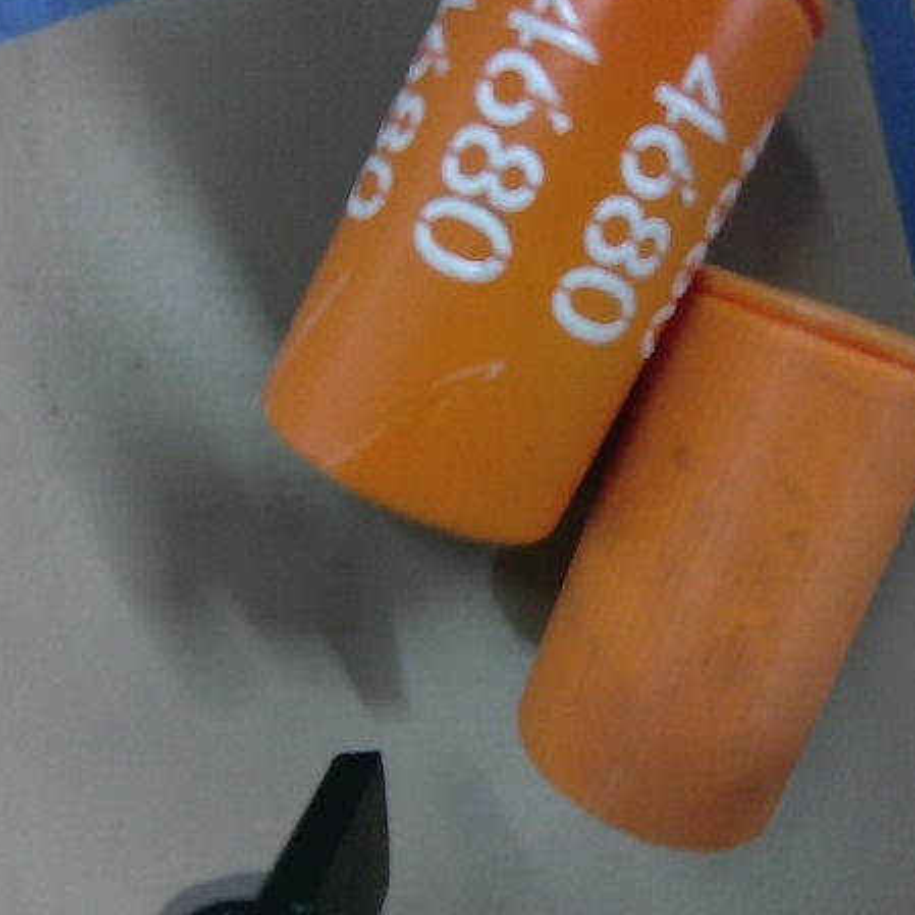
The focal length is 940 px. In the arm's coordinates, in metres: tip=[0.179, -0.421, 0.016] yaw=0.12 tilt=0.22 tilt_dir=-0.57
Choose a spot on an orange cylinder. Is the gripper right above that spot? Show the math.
Orange cylinder: at (594, 94)
Going straight down, the gripper lands at: (665, 768)
Error right in the picture ≈ -0.013 m
Error up in the picture ≈ 0.106 m
Picture right, in the arm's axes = (cos(yaw), sin(yaw)) = (cos(0.12), sin(0.12)) = (0.993, 0.120)
Picture up, in the arm's axes = (-sin(yaw), cos(yaw)) = (-0.120, 0.993)
Move = error right × picture right + error up × picture up = -0.013 × (0.993, 0.120) + 0.106 × (-0.120, 0.993) = (-0.026, 0.104) m
New position = tip + move = (0.179, -0.421) + (-0.026, 0.104) = (0.153, -0.317) m
Length of the move = √((-0.026)² + 0.104²) = 0.107 m
Lined up (within 0.02 m)? 0.107 ≥ 0.02, so no
